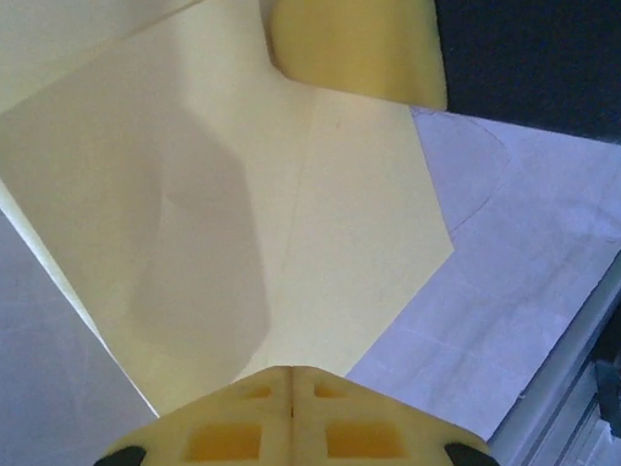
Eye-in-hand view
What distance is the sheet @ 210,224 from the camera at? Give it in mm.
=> 97 mm
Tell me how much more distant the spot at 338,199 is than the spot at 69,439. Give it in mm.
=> 36 mm
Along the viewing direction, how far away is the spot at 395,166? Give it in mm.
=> 133 mm
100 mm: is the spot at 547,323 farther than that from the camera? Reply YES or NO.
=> YES
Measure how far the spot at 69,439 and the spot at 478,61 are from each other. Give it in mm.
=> 95 mm
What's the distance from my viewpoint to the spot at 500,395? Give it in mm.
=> 196 mm
